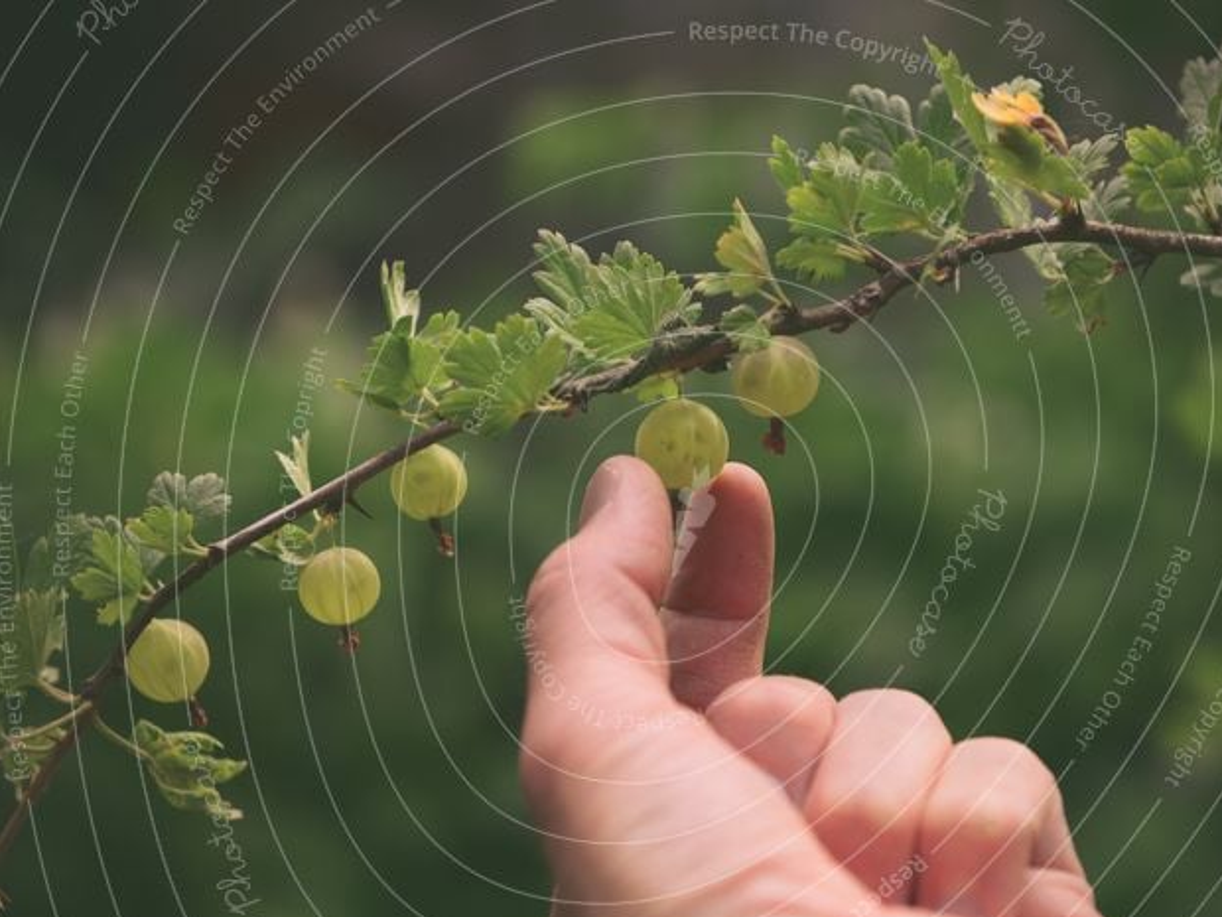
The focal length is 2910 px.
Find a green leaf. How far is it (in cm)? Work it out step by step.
Pixel: (608, 298)
Endpoints: (535, 281), (692, 318)
Apparent span = sqrt((692 - 535)^2 + (318 - 281)^2) = 161 px
Actual span: about 2.6 cm
Distance from the camera = focal length * actual span / apparent span = 2910 * 2.6 / 161 = 47.0 cm
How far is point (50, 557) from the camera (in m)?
0.480
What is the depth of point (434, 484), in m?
0.474
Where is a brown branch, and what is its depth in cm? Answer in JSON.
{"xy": [704, 357], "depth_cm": 47.3}
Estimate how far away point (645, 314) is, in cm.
46.3
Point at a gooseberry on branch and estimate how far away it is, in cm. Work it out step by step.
Pixel: (682, 442)
Endpoints: (647, 415), (718, 472)
Apparent span = sqrt((718 - 647)^2 + (472 - 415)^2) = 91 px
Actual span: about 1.5 cm
Distance from the camera = focal length * actual span / apparent span = 2910 * 1.5 / 91 = 48.0 cm
